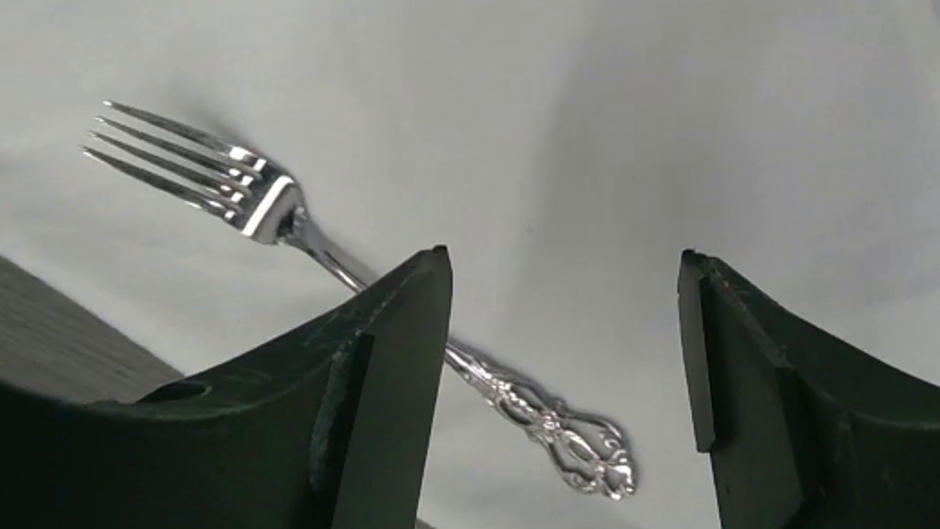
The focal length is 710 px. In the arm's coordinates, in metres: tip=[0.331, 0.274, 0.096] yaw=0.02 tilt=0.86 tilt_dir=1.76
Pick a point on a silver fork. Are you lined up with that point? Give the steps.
Silver fork: at (220, 176)
Where the gripper would land if it went straight down: (613, 241)
Error right in the image ≈ -0.135 m
Error up in the image ≈ 0.019 m
Image right, in the arm's axes = (cos(yaw), sin(yaw)) = (cos(0.02), sin(0.02)) = (1.000, 0.020)
Image up, in the arm's axes = (-sin(yaw), cos(yaw)) = (-0.020, 1.000)
Move = error right * image right + error up * image up = -0.135 * (1.000, 0.020) + 0.019 * (-0.020, 1.000) = (-0.135, 0.016) m
Goal = tip + move = (0.331, 0.274) + (-0.135, 0.016) = (0.196, 0.290) m
Length of the move = sqrt((-0.135)^2 + 0.016^2) = 0.136 m
Lined up (within 0.02 m)? 0.136 >= 0.02, so no
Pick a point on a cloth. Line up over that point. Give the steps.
Cloth: at (573, 22)
Where the gripper would land if it went straight down: (613, 241)
Error right in the image ≈ -0.012 m
Error up in the image ≈ 0.066 m
Image right, in the arm's axes = (cos(yaw), sin(yaw)) = (cos(0.02), sin(0.02)) = (1.000, 0.020)
Image up, in the arm's axes = (-sin(yaw), cos(yaw)) = (-0.020, 1.000)
Move = error right * image right + error up * image up = -0.012 * (1.000, 0.020) + 0.066 * (-0.020, 1.000) = (-0.013, 0.066) m
Goal = tip + move = (0.331, 0.274) + (-0.013, 0.066) = (0.318, 0.340) m
Length of the move = sqrt((-0.013)^2 + 0.066^2) = 0.067 m
Lined up already (within 0.02 m)? 0.067 >= 0.02, so no
